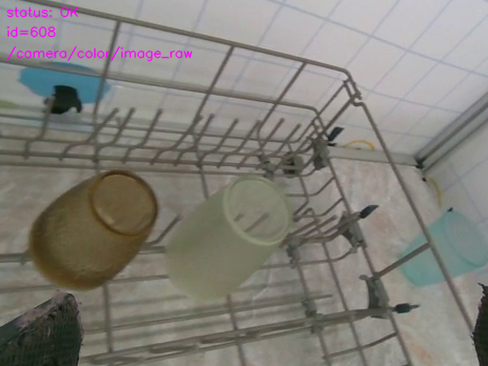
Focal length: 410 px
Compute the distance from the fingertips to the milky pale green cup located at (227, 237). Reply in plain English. Distance from the fingertips to the milky pale green cup located at (227, 237): 8.1 in.
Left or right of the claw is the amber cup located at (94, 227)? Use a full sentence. The amber cup located at (94, 227) is positioned to the gripper's left.
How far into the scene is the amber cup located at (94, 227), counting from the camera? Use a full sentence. Seen from the camera, the amber cup located at (94, 227) lies at a depth of 10.2 in.
